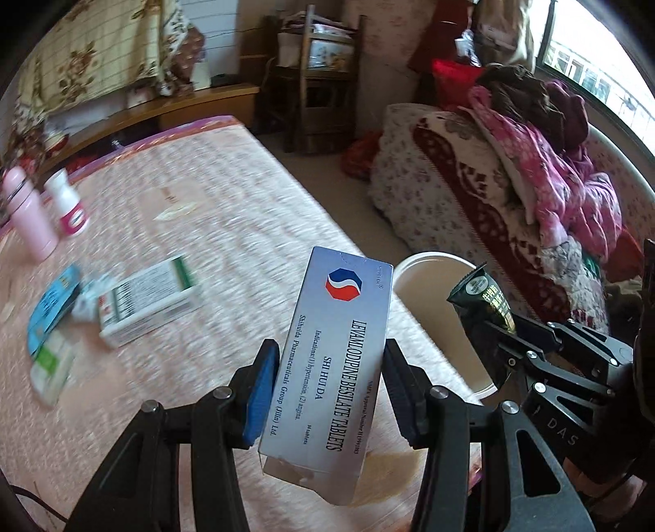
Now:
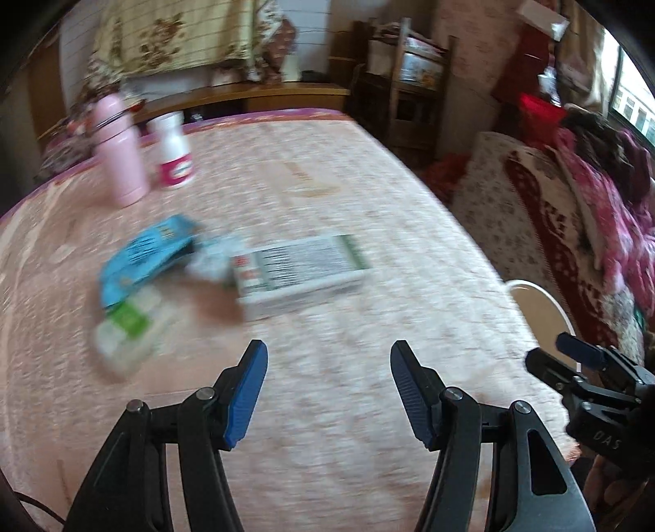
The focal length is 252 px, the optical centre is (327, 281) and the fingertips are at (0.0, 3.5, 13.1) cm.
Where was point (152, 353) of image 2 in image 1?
[64, 384]
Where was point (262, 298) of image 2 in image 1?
[112, 330]
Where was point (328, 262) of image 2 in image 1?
[161, 287]
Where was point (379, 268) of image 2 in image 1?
[220, 279]
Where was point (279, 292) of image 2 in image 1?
[122, 323]
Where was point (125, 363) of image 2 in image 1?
[51, 395]
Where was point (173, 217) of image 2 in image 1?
[71, 266]
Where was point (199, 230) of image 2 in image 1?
[85, 275]
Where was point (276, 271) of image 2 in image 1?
[123, 304]
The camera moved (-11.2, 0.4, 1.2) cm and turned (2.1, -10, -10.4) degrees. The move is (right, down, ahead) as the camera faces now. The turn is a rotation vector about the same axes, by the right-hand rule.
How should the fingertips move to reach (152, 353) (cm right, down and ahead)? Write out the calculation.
In image 1: (64, 384)
Lens distortion: too large to triangulate
Depth by eye ~ 16.1 cm
Right of the camera ~ -14.1 cm
Down from the camera ~ 5.8 cm
From the fingertips = (right, down, depth) - fingertips = (-14.1, 5.8, 16.1) - (0.0, 3.5, 13.1) = (-14.1, 2.3, 3.0) cm
Is that point where the fingertips would close? no
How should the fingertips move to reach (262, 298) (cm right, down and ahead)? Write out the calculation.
In image 1: (112, 330)
Lens distortion: too large to triangulate
Depth by eye ~ 16.5 cm
Right of the camera = (x - centre x) * depth / focal length = (262 - 327) * 16.5 / 252 = -4.3 cm
Down from the camera = (y - centre y) * depth / focal length = (298 - 281) * 16.5 / 252 = 1.1 cm
From the fingertips = (right, down, depth) - fingertips = (-4.3, 1.1, 16.5) - (0.0, 3.5, 13.1) = (-4.3, -2.4, 3.4) cm
Is that point where the fingertips would close? no
